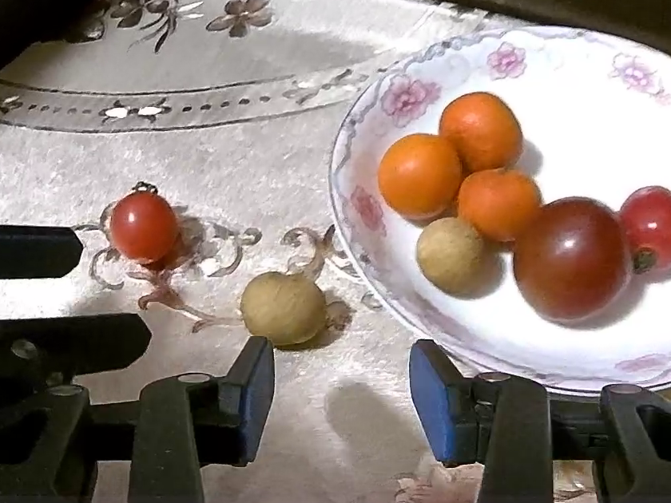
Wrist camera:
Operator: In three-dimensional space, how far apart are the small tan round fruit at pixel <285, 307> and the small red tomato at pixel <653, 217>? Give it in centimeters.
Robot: roughly 13.0 cm
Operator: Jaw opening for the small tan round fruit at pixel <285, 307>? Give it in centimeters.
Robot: roughly 2.9 cm
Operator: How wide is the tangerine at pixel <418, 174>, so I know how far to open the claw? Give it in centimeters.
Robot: roughly 3.0 cm
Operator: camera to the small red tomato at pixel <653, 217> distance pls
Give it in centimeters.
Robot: roughly 18.6 cm
